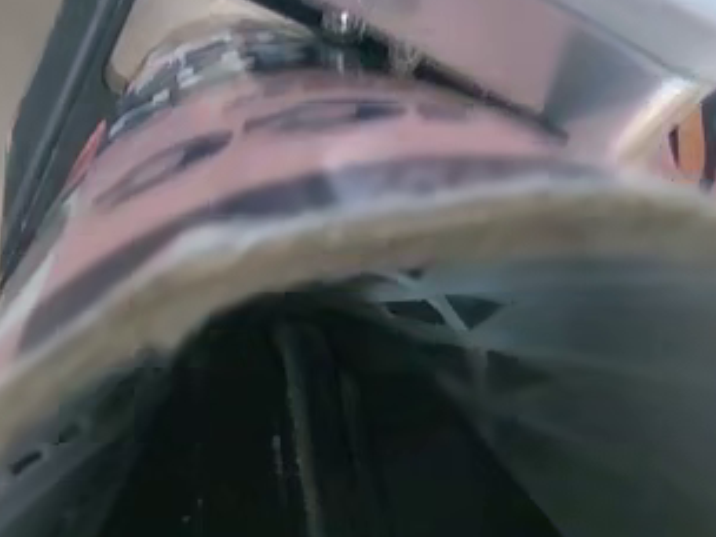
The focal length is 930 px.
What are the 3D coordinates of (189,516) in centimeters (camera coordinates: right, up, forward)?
(-1.1, -1.6, 5.9)

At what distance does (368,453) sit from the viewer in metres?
0.064

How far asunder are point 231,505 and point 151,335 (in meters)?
0.023

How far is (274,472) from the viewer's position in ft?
0.202

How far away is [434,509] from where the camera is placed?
0.201ft

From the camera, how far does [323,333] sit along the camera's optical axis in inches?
2.94

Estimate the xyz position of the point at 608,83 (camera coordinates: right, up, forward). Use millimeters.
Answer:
(19, 15, 76)

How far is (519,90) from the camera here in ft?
0.252

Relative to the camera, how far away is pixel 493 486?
0.064m

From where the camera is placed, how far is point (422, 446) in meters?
0.066

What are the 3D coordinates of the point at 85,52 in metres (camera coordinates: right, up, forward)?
(-0.039, 0.031, 0.129)

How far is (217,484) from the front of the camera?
0.060 metres

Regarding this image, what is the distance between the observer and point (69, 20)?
0.129 meters
